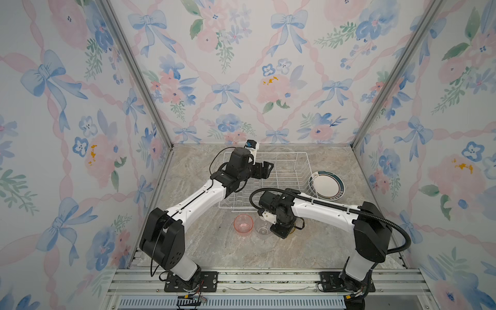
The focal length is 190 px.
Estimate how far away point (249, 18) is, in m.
0.761
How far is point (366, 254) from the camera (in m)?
0.481
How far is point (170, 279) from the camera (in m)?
0.755
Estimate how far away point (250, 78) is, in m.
0.939
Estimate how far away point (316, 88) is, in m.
0.978
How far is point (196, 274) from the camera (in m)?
0.663
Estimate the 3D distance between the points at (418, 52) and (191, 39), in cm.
94.4
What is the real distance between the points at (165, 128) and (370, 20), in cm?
111.4
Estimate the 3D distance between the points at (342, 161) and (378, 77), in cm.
46.6
